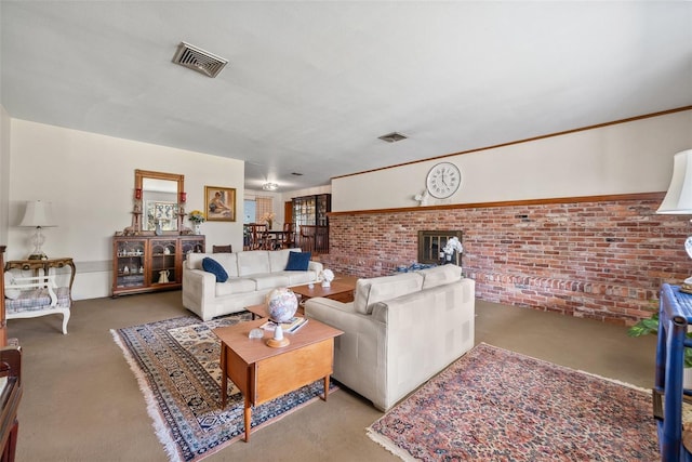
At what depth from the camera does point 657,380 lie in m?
1.77

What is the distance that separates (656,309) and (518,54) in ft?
10.6

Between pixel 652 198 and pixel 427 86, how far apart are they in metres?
3.00

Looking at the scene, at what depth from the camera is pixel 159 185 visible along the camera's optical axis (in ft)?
16.3

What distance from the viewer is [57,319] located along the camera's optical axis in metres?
3.49

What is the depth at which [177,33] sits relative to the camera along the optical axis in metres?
2.02

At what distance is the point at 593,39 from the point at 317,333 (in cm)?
279

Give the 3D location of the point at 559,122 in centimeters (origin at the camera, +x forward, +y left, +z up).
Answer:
(362, -267, 135)

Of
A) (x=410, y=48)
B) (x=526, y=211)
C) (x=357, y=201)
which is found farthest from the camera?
(x=357, y=201)

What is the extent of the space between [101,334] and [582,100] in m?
5.53

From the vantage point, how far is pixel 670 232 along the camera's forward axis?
3.24 m

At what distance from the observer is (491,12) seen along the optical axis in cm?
180

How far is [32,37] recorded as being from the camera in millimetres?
2088

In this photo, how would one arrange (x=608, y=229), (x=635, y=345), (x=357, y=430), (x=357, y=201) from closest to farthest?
(x=357, y=430)
(x=635, y=345)
(x=608, y=229)
(x=357, y=201)

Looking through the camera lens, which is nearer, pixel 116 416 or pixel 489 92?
pixel 116 416

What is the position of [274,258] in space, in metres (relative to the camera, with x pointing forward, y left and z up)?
(4.71, 1.17, -0.44)

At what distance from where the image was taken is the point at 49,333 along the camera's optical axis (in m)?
3.00

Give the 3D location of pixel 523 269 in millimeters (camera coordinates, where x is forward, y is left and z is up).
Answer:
(4262, -2621, -573)

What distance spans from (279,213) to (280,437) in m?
9.86

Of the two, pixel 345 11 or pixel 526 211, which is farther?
pixel 526 211

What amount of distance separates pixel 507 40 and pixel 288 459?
2.95 meters

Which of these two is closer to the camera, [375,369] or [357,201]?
[375,369]

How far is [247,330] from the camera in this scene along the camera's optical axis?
74.4 inches
